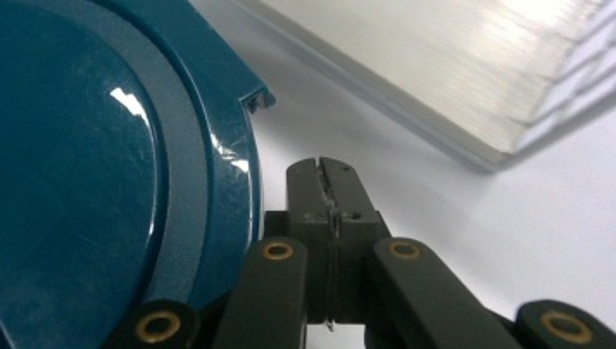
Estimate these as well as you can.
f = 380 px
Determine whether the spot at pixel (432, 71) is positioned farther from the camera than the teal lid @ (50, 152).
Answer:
Yes
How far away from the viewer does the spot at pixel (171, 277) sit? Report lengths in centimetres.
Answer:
8.7 centimetres
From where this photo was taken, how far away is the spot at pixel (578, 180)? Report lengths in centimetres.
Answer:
16.5 centimetres
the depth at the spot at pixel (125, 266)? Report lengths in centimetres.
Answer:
8.8 centimetres
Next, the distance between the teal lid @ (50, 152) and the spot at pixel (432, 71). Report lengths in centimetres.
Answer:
14.0 centimetres
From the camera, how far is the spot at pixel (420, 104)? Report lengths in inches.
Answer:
6.0 inches
